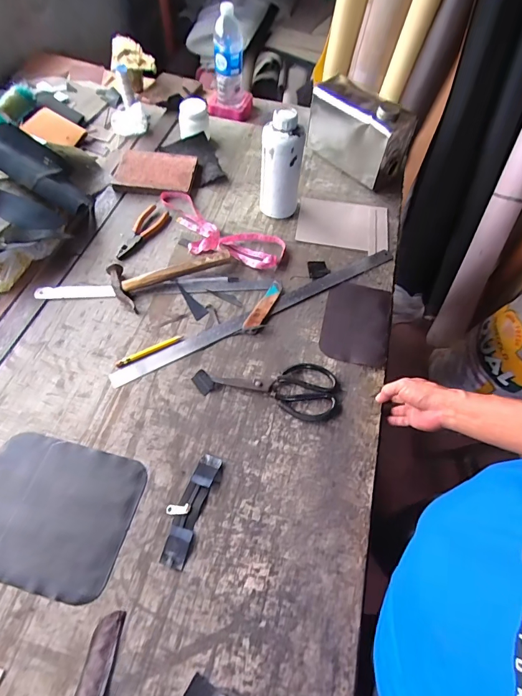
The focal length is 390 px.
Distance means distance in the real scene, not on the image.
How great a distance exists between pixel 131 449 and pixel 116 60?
4.099 ft

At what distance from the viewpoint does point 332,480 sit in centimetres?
59.6

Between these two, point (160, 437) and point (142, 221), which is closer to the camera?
point (160, 437)

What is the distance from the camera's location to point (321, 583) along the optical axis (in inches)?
20.48

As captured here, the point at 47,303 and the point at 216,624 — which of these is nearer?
the point at 216,624

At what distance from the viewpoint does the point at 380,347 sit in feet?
2.38

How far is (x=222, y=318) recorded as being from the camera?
2.477 ft

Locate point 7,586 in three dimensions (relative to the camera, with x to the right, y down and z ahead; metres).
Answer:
(-0.331, 0.310, 0.504)

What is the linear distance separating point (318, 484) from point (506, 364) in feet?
3.06

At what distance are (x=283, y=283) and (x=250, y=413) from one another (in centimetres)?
29.6

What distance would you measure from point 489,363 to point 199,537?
1127mm

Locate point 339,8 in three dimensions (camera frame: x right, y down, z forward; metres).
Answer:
(0.334, -1.451, 1.654)

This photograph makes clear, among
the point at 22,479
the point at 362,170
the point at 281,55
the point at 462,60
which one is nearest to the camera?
the point at 22,479

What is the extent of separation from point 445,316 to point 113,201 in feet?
5.01

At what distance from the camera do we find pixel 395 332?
1.85 meters

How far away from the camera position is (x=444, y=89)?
1325mm

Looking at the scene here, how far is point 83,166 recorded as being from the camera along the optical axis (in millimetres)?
942

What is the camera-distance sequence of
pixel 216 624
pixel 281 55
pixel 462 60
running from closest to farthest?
pixel 216 624 < pixel 462 60 < pixel 281 55

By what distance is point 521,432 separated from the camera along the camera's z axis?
0.48 m

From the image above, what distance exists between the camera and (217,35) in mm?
1073

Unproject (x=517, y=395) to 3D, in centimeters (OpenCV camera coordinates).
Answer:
(83.6, 15.3, 126.2)

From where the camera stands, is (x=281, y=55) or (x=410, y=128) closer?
(x=410, y=128)

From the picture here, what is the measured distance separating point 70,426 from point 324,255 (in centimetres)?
60.4
